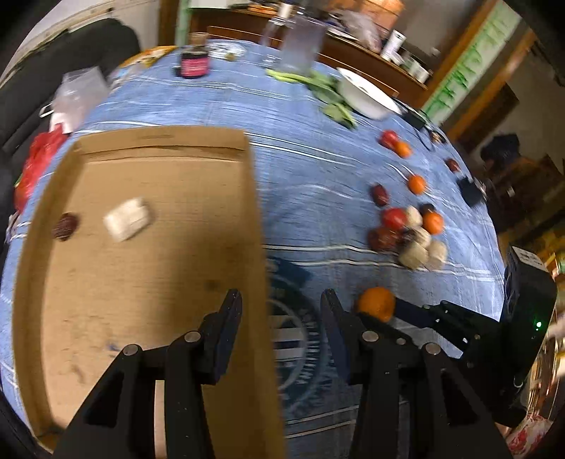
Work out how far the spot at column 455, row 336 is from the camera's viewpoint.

Maybe 127 mm.

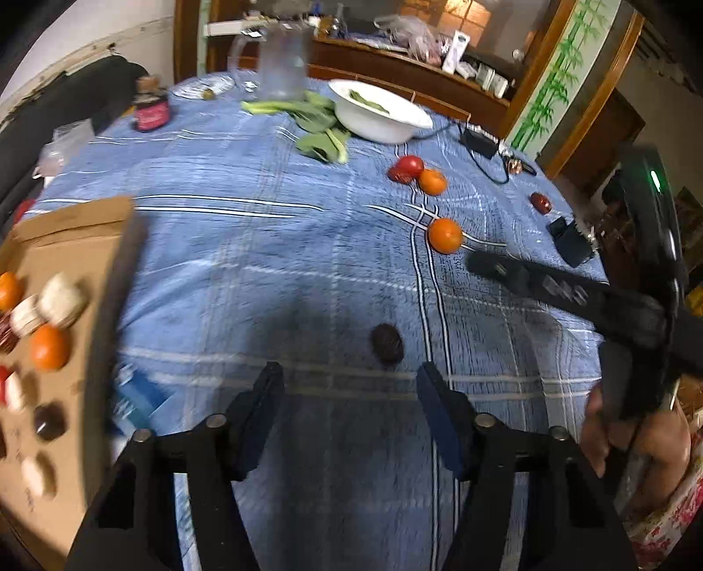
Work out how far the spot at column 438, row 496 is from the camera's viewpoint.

Maybe 130 mm.

